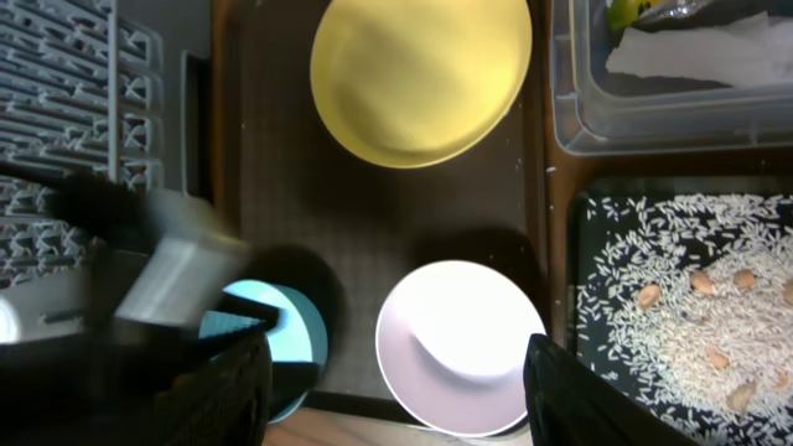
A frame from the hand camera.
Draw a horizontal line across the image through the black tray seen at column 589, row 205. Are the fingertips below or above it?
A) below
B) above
A

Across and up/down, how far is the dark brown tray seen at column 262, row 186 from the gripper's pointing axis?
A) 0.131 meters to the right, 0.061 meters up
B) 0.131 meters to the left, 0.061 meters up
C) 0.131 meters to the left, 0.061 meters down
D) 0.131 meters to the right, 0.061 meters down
C

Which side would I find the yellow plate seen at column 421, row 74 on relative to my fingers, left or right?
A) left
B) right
B

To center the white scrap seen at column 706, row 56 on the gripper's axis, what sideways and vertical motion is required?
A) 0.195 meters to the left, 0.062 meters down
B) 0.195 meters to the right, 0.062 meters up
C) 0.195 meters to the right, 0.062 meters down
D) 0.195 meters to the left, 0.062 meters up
B

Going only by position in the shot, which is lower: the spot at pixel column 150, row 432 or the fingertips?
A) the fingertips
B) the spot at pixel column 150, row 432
B

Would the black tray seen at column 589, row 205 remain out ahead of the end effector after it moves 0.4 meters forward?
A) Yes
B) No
B

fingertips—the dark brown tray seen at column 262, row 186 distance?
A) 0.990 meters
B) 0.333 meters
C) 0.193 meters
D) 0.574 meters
B

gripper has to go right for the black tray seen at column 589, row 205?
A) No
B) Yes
B

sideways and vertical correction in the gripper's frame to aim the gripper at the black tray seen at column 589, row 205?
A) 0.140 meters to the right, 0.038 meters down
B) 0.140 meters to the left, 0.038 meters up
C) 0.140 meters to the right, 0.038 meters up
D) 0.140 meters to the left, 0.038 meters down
A

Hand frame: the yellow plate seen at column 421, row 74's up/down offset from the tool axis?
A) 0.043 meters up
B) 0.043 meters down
A

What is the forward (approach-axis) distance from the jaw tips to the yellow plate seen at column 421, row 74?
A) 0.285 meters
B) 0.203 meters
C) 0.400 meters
A

